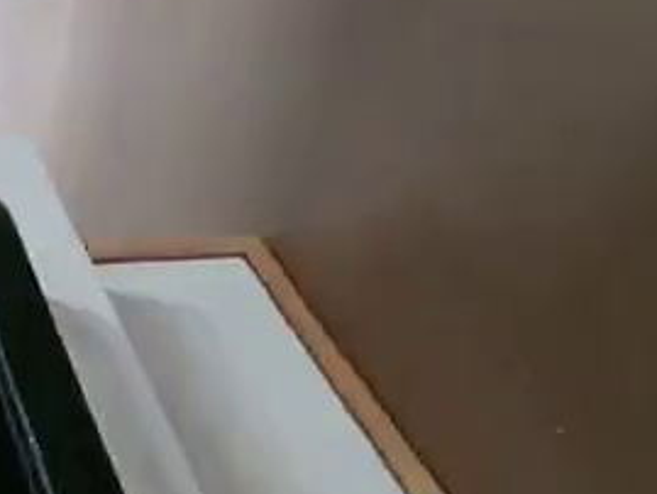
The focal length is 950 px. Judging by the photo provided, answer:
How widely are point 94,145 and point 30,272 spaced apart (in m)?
0.374

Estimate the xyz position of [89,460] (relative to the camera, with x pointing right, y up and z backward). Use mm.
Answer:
(-40, -36, -152)

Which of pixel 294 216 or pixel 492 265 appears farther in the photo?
pixel 294 216

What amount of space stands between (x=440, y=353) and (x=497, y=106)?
3.19 inches

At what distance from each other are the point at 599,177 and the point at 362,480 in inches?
4.73

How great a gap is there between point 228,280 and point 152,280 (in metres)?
0.032

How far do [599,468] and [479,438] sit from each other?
45 mm

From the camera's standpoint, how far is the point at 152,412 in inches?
8.47

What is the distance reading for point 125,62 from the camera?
50.3 centimetres

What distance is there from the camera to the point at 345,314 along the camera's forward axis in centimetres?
35.6

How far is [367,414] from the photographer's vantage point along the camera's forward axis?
1.093 ft

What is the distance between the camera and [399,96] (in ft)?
1.072

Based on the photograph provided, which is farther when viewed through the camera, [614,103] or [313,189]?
[313,189]

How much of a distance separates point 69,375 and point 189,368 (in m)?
0.158

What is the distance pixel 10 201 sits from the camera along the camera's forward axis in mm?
258

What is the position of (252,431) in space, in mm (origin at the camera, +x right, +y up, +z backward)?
(-25, -61, -307)

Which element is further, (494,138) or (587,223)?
(494,138)

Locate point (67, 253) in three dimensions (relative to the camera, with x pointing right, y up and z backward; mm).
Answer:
(-71, -2, -249)

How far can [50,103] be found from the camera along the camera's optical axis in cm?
60.2

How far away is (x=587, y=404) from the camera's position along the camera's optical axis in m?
0.269

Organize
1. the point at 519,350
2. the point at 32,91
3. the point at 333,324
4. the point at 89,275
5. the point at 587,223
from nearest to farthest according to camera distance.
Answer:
the point at 89,275 < the point at 587,223 < the point at 519,350 < the point at 333,324 < the point at 32,91

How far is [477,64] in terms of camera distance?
0.975ft

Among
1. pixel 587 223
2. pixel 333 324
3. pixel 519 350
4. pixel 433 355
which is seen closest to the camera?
pixel 587 223
